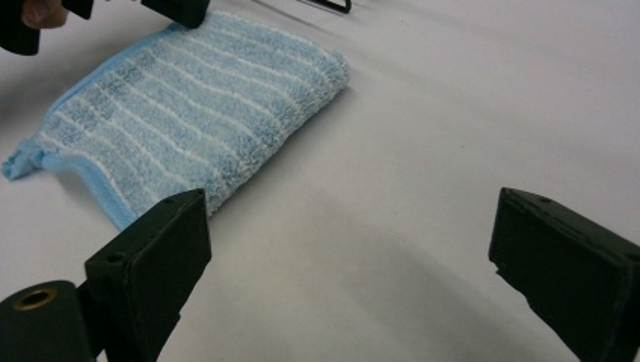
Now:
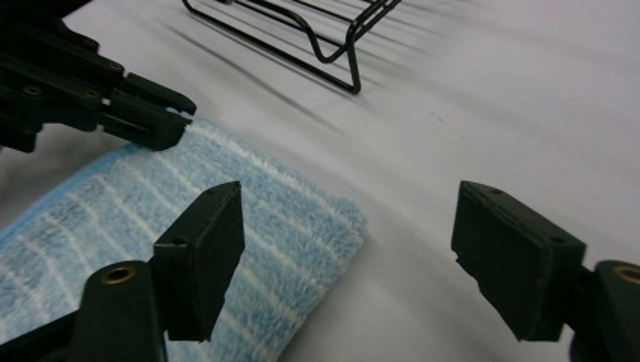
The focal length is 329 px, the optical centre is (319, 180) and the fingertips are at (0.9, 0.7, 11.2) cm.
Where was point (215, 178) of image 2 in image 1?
[240, 42]
